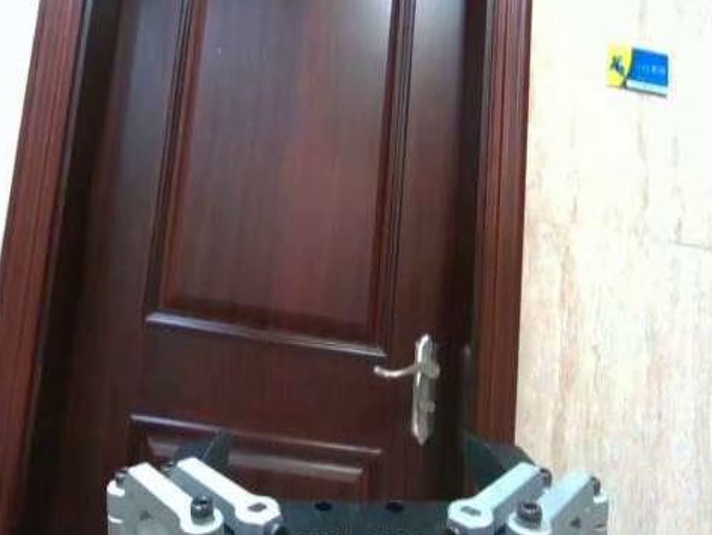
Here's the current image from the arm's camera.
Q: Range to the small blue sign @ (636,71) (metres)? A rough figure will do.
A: 0.94
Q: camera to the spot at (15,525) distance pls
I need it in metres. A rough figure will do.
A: 0.68
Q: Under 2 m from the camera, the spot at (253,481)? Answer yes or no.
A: yes
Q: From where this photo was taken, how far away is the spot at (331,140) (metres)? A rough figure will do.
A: 0.94
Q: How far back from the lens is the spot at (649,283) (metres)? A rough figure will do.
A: 0.90
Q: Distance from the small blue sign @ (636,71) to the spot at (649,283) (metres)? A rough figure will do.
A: 0.30
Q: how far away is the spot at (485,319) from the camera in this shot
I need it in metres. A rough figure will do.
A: 0.83
